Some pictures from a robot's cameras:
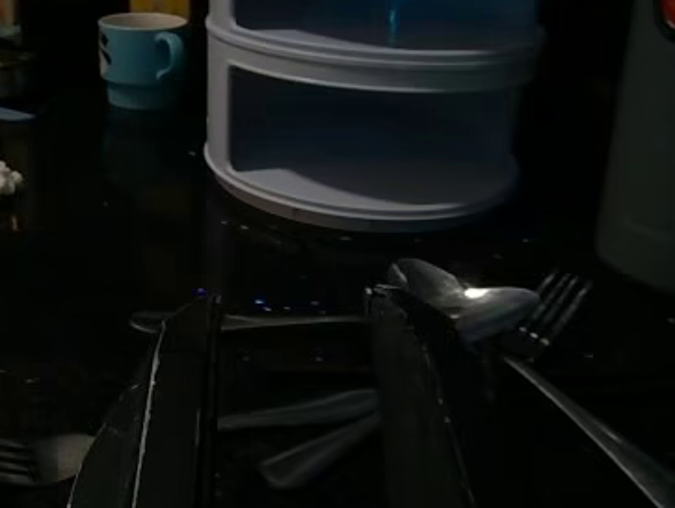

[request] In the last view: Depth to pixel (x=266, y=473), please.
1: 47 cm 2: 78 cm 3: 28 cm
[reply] 3
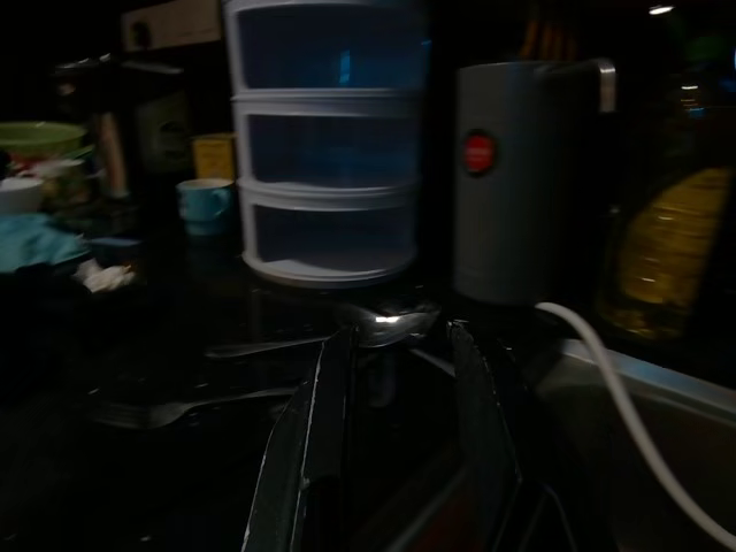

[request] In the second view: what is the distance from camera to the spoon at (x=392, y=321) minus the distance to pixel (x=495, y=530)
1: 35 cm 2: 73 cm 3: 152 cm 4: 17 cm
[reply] 1
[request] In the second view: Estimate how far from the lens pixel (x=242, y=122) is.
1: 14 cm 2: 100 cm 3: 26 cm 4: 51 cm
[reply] 4
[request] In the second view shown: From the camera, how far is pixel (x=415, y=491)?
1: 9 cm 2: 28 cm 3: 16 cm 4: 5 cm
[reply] 2
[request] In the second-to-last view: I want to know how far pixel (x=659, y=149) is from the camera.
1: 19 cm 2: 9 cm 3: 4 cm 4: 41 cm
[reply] 4
